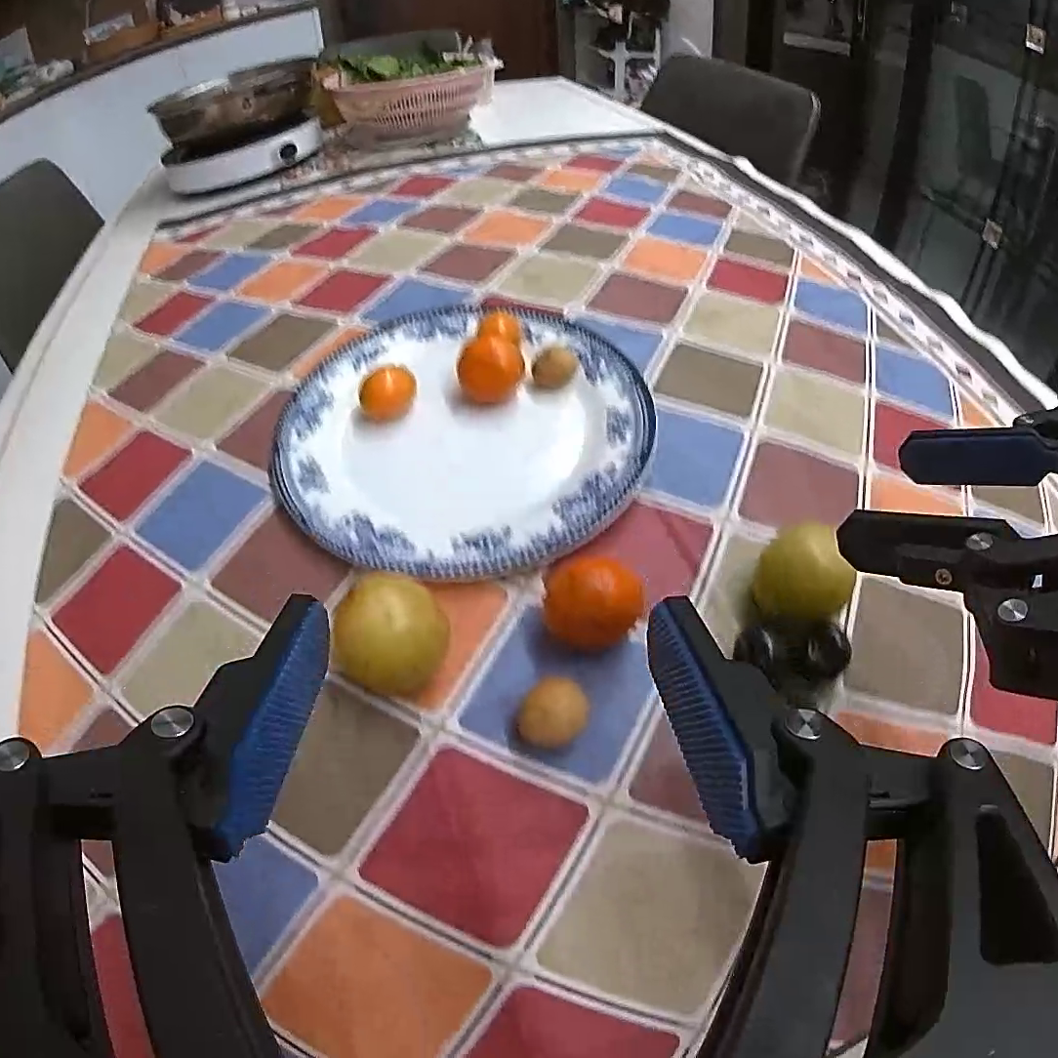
The 3D distance between the blue-and-white plate at [467, 473] and the metal pan at [231, 105] comes to 657 mm.
Measured across, the yellow fruit at [390, 634] comes to 47 mm.
The estimated depth of the small brown fruit at [551, 710] from the camera is 209 mm.
